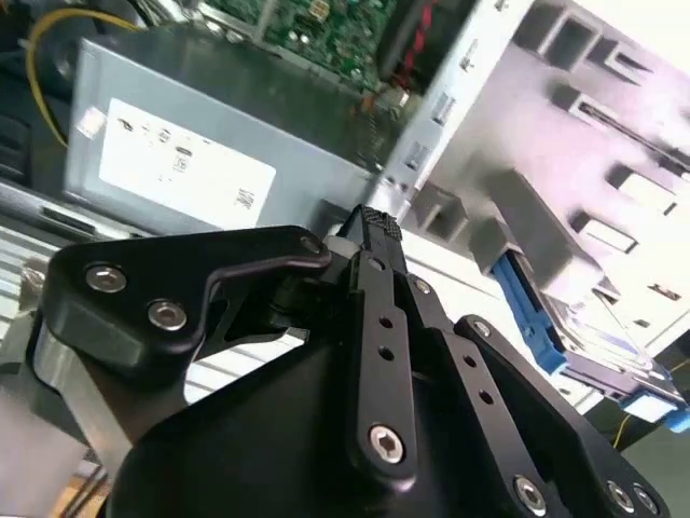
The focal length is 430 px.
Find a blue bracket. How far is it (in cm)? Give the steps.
Location: (533, 321)
Edge pixels: (517, 321), (541, 309)
Size in the image = √((541 − 517)² + (321 − 309)²) = 27 px
Actual size ≈ 1.8 cm
Depth = focal length × actual size ÷ size in the image = 430 × 1.8 ÷ 27 = 28.7 cm
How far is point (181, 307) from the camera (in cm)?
7.5
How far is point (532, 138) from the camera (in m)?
0.34
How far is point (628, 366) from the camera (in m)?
0.28
